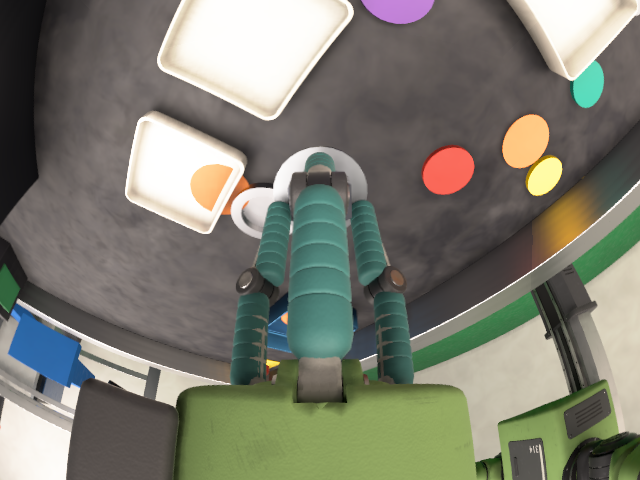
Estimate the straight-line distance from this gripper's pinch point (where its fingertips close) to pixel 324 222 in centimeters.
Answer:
7.0

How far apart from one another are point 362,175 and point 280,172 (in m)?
0.044

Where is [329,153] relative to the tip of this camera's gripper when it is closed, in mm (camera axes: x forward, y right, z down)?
(4, 5, -27)

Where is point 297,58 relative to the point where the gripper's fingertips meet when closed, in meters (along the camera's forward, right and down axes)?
(0.023, -0.015, -0.106)

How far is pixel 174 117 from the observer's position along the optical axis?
0.183 meters

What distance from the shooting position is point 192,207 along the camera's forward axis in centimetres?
25.2

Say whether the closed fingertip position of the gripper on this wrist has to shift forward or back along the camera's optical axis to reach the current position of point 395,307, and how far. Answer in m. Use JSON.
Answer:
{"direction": "back", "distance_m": 0.027}

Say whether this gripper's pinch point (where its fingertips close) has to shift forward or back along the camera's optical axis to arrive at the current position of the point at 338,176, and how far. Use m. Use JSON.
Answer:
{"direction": "back", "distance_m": 0.058}

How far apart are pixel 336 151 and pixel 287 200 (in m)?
0.038

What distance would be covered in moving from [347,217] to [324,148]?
3.8 centimetres

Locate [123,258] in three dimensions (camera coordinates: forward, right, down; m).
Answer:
(0.318, -0.283, 0.027)

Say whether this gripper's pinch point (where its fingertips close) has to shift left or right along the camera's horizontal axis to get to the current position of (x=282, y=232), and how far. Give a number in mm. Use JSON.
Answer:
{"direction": "left", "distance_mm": 18}

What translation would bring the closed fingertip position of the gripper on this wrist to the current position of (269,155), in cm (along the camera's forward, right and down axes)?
(8.5, -4.2, -5.3)

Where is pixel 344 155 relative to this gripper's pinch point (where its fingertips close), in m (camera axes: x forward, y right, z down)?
(0.004, 0.013, -0.027)

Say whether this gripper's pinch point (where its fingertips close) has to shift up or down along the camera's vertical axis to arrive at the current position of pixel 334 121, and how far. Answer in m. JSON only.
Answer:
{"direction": "up", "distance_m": 0.074}

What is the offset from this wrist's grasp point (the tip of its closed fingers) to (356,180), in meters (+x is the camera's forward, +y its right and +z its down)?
(0.011, 0.020, -0.015)

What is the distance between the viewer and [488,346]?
3.112 meters

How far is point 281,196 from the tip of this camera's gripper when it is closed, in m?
0.028

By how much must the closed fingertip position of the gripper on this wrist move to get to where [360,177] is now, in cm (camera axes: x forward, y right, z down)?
(1.0, 2.2, -1.6)

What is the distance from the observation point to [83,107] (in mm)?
158
